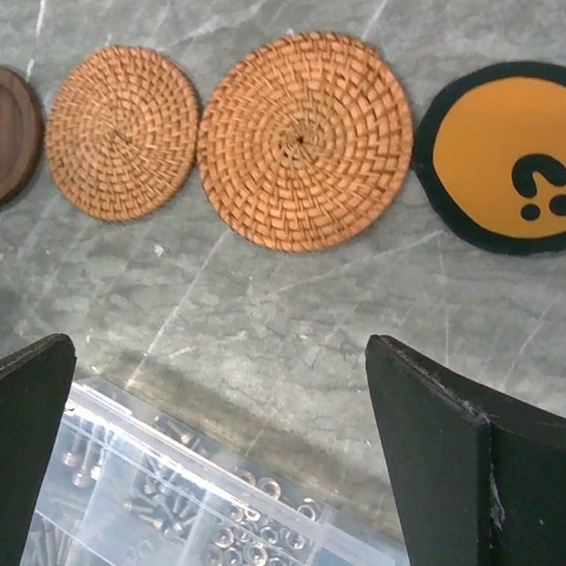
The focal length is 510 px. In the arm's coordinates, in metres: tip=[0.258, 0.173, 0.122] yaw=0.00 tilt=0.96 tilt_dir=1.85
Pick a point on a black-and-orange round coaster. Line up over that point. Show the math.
Black-and-orange round coaster: pixel (528, 159)
Going straight down, the gripper lands at: (310, 325)
Gap right in the image ≈ 0.097 m
Gap up in the image ≈ 0.073 m
Image right, in the arm's axes = (cos(yaw), sin(yaw)) = (cos(0.00), sin(0.00)) = (1.000, 0.000)
Image up, in the arm's axes = (-sin(yaw), cos(yaw)) = (0.000, 1.000)
Move = gap right · image right + gap up · image up = 0.097 · (1.000, 0.000) + 0.073 · (0.000, 1.000) = (0.097, 0.073) m
Target = tip + move = (0.258, 0.173) + (0.097, 0.073) = (0.355, 0.246) m
Distance to move = √(0.097² + 0.073²) = 0.121 m
Lined up before the move (within 0.02 m)? 0.121 ≥ 0.02, so no
